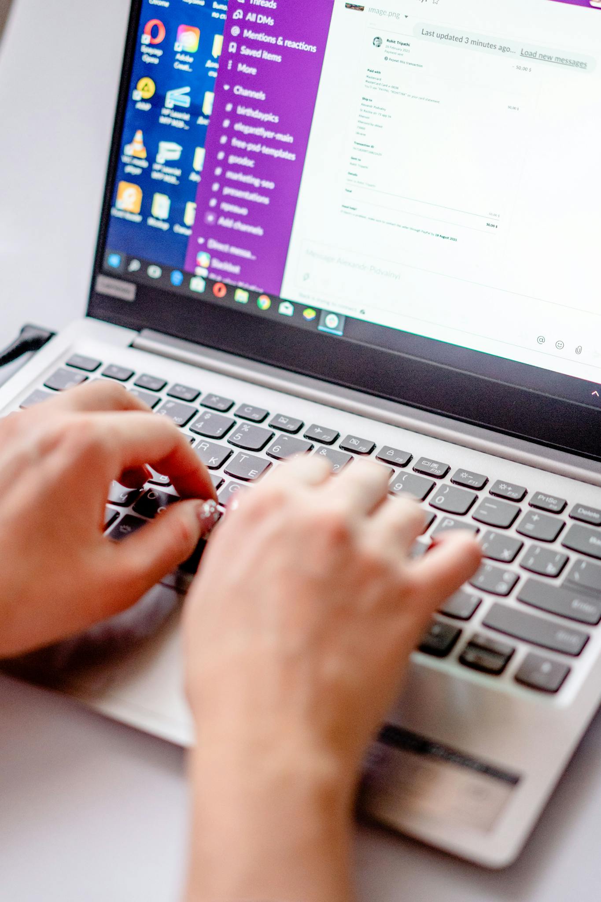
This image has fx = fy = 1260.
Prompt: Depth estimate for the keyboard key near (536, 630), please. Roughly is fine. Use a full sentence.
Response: In camera coordinates, the keyboard key near (536, 630) has a depth of 46 cm.

